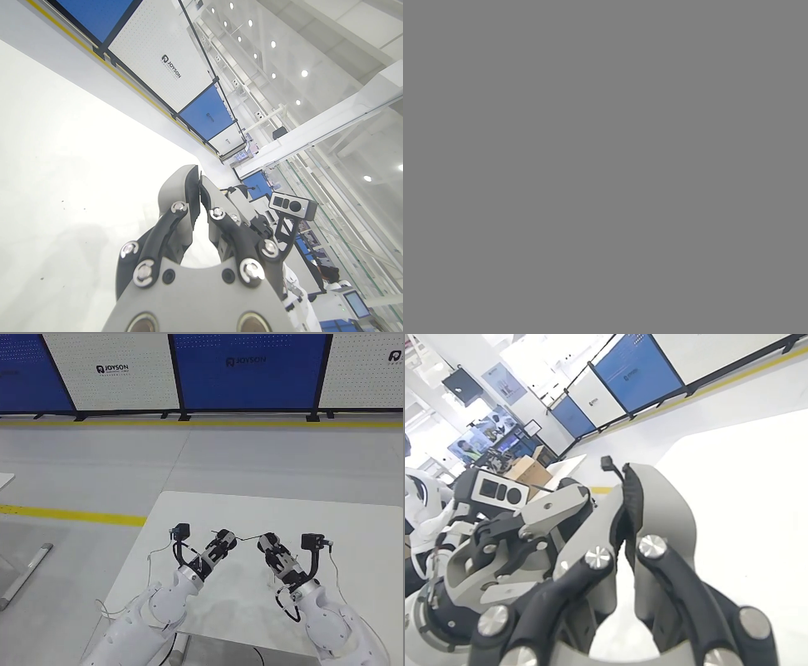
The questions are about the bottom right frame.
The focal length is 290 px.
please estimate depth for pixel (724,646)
~0.06 m
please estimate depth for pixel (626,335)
~2.91 m
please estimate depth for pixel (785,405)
~1.52 m
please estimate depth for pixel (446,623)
~0.21 m
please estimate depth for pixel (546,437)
~4.94 m
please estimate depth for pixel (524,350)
~5.89 m
